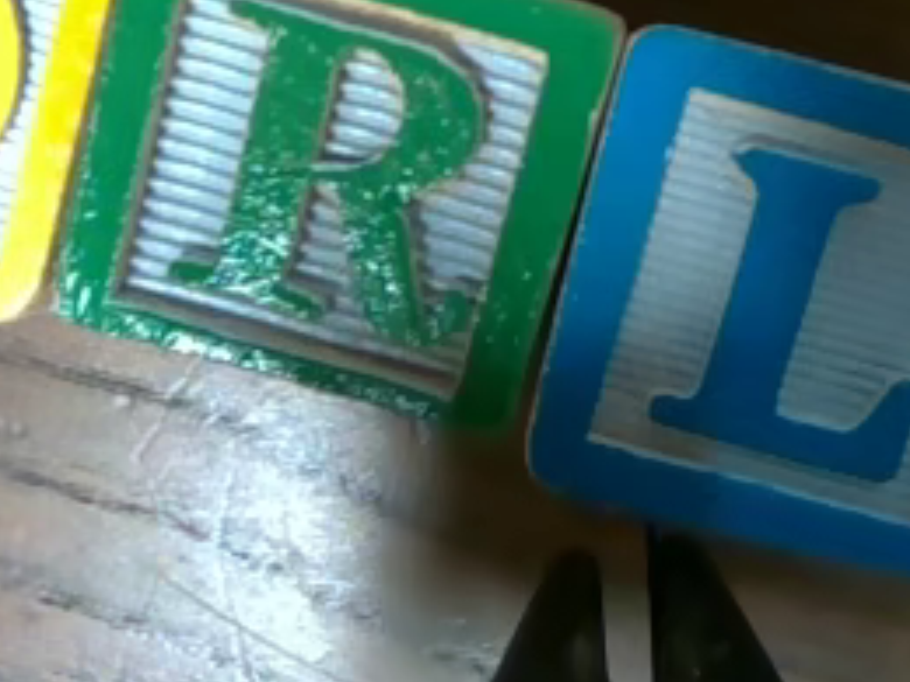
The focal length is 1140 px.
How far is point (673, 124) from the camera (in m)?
0.07
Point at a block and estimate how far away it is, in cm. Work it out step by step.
Pixel: (834, 215)
Endpoints: (756, 539), (872, 77)
Apparent size = √((872 − 756)² + (539 − 77)²) = 476 px
Physical size ≈ 3.0 cm
Depth = focal length × physical size / apparent size = 1140 × 3.0 / 476 = 7.2 cm
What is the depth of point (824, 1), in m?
0.10
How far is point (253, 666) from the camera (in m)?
0.11
